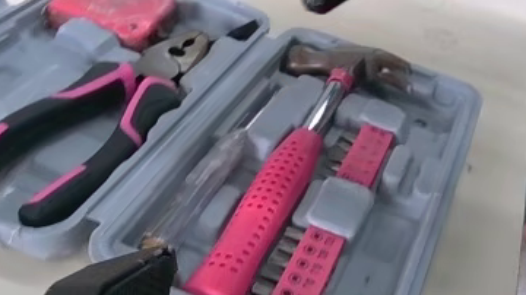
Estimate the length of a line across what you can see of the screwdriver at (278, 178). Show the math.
Actual span ≈ 2.0 cm
Opposite edges: (261, 167), (301, 194)
Span in pixels = √((301 - 261)² + (194 - 167)²) = 48 px
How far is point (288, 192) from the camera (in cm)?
24.0
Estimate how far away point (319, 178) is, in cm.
26.0
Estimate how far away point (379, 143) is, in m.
0.276
